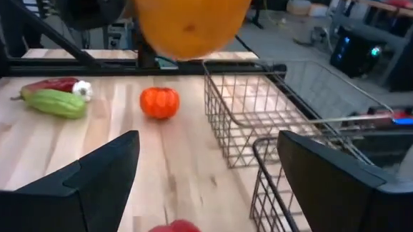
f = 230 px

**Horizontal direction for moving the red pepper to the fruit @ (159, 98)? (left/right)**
right

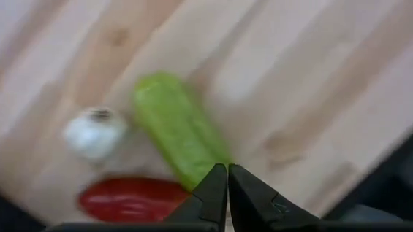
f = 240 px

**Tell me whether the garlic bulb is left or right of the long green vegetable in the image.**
left

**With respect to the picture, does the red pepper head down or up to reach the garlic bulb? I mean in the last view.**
up

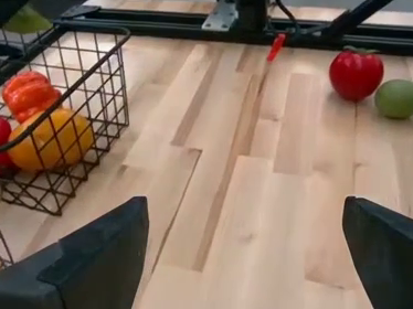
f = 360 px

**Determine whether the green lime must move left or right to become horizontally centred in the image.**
left

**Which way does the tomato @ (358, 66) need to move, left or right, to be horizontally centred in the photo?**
left

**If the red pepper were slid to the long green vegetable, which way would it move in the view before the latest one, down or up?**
up

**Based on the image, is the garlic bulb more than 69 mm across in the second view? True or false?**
False

